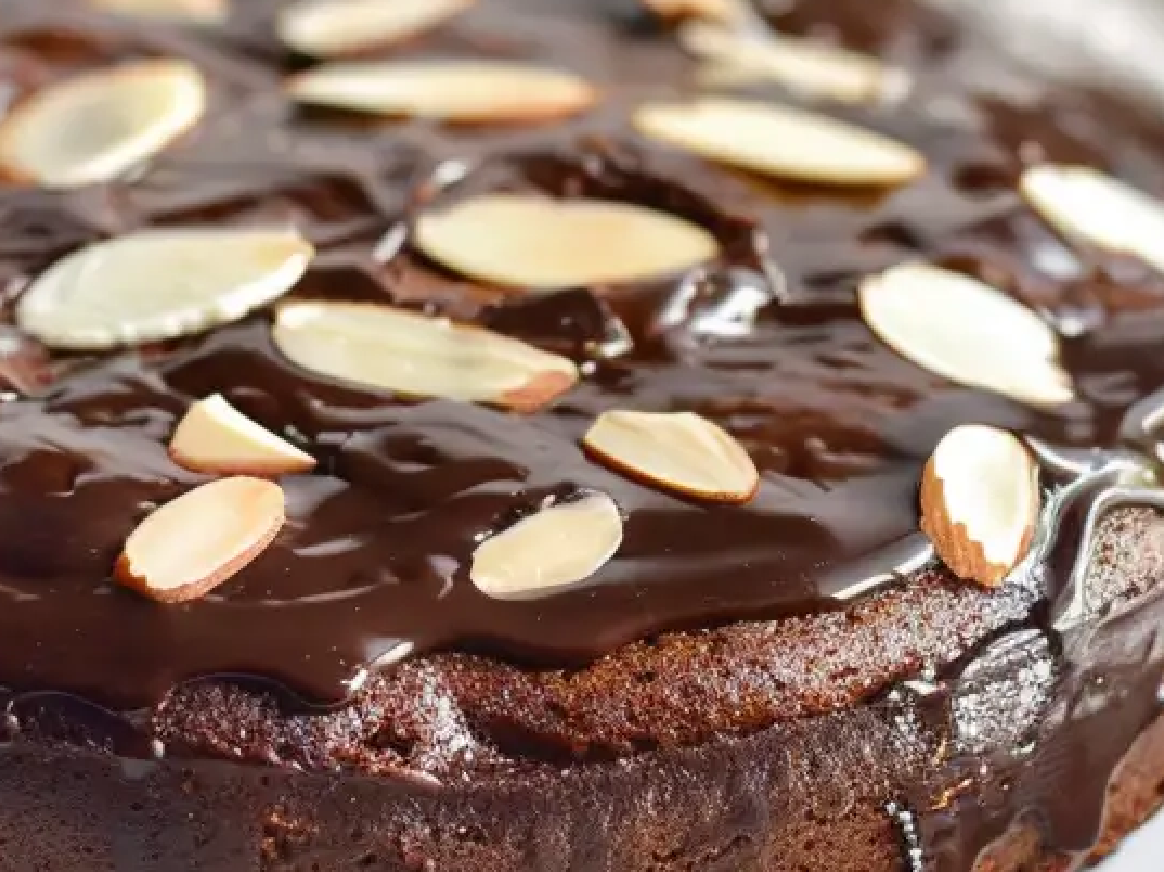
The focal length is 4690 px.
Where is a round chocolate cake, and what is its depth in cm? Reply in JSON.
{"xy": [347, 473], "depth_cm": 42.8}
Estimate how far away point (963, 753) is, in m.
0.426
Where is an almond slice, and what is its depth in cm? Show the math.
Pixel: (447, 90)
Edge pixels: (285, 83), (597, 96)
Apparent span = sqrt((597 - 285)^2 + (96 - 83)^2) = 312 px
Physical span: about 3.3 cm
Depth = focal length * physical span / apparent span = 4690 * 3.3 / 312 = 49.6 cm
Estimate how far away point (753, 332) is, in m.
0.453
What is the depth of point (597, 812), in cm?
41.6
